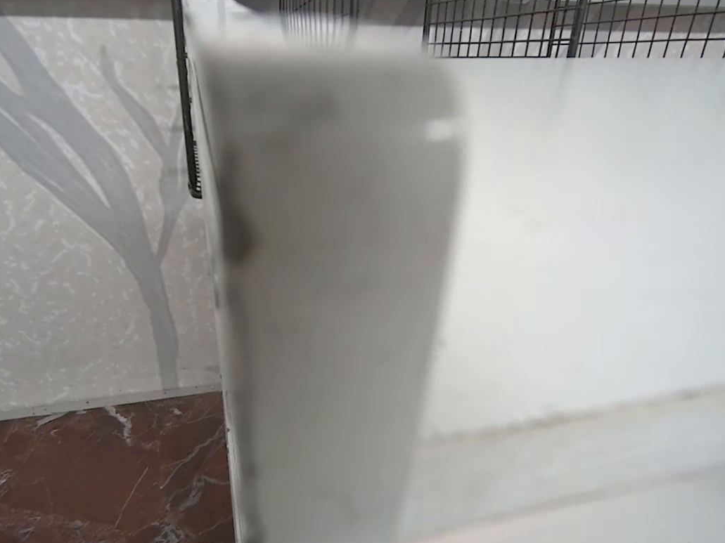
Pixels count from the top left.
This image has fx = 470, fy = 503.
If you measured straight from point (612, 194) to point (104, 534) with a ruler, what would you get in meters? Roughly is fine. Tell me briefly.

approx 0.44 m

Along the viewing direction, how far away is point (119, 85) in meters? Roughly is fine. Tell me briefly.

Close to 0.39 m.

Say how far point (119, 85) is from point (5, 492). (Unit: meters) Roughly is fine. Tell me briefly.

About 0.35 m apart.

